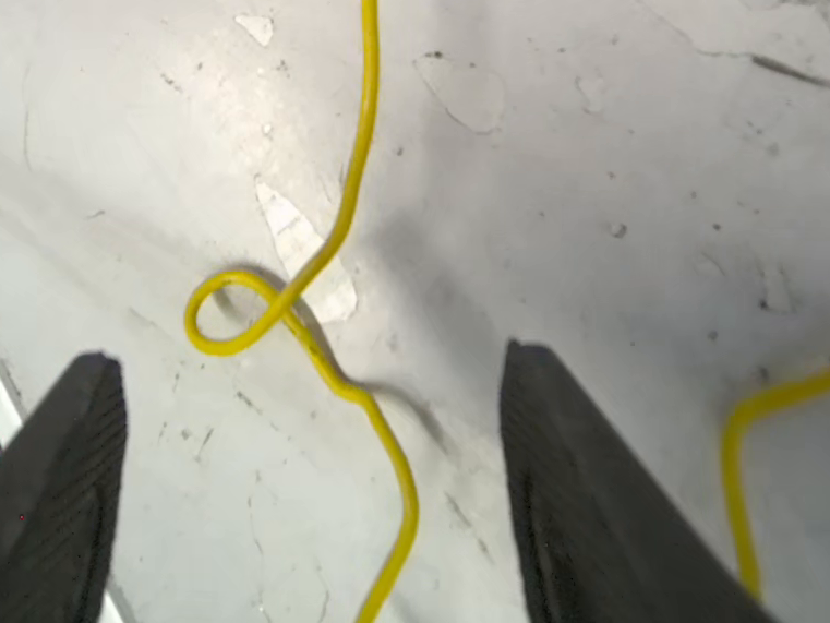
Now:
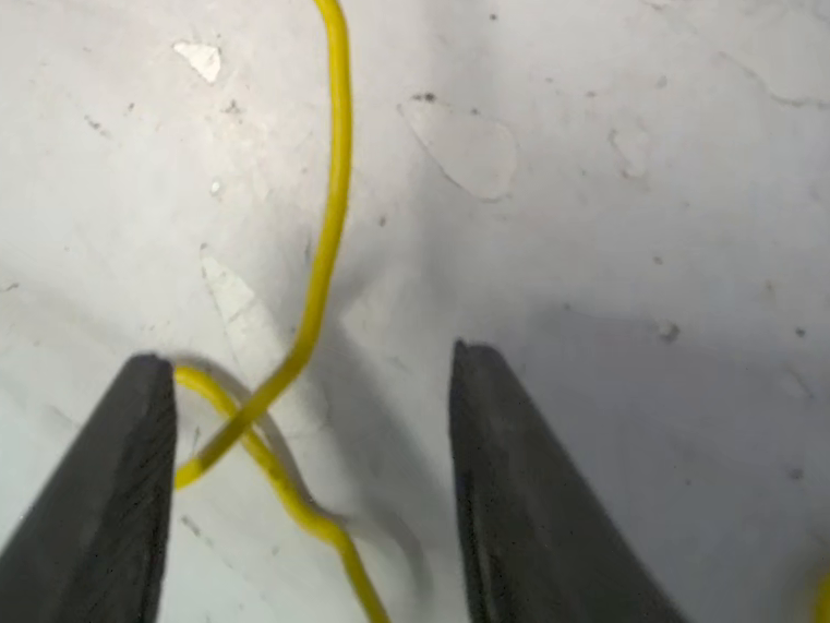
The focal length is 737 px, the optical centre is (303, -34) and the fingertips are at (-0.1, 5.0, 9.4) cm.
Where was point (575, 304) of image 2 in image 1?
[547, 212]
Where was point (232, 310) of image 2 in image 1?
[280, 225]
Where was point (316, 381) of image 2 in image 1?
[347, 279]
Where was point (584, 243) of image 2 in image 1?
[555, 165]
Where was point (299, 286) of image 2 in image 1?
[333, 205]
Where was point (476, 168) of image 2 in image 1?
[473, 109]
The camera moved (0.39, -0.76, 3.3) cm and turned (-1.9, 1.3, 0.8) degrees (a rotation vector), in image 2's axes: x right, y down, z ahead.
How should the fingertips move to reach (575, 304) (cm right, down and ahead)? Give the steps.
In image 1: (547, 212)
Lens distortion: small
Without the rotation = (547, 212) rotated by (1.9, -1.3, -0.8) degrees = (529, 180)
Disparity in y = 180 - 304 = -124 px
Pixels from centre = 180 - (-34) = 214 px
Depth = (focal length · move down - pixels from centre · move ahead) / disparity = (737 · (-0.76) - 214 · 3.3) / (-124) = (-560.12 - 706.2) / (-124) = -1266.32 / (-124) = 10.2 cm
Right of the camera ≈ 3.8 cm
Down from the camera ≈ 4.4 cm
From the fingertips = (right, down, depth) - fingertips = (3.8, 4.4, 10.2) - (-0.1, 5.0, 9.4) = (3.9, -0.6, 0.8) cm
Between the fingers? maybe
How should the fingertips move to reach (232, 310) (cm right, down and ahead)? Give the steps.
In image 1: (280, 225)
Lens distortion: small
Without the rotation = (280, 225) rotated by (1.9, -1.3, -0.8) degrees = (267, 198)
Disparity in y = 198 - 310 = -112 px
Pixels from centre = 198 - (-34) = 232 px
Depth = (focal length · move down - pixels from centre · move ahead) / disparity = (737 · (-0.76) - 232 · 3.3) / (-112) = (-560.12 - 765.6) / (-112) = -1325.72 / (-112) = 11.8 cm
Right of the camera ≈ -1.1 cm
Down from the camera ≈ 5.2 cm
From the fingertips = (right, down, depth) - fingertips = (-1.1, 5.2, 11.8) - (-0.1, 5.0, 9.4) = (-1.0, 0.2, 2.4) cm
Between the fingers? no
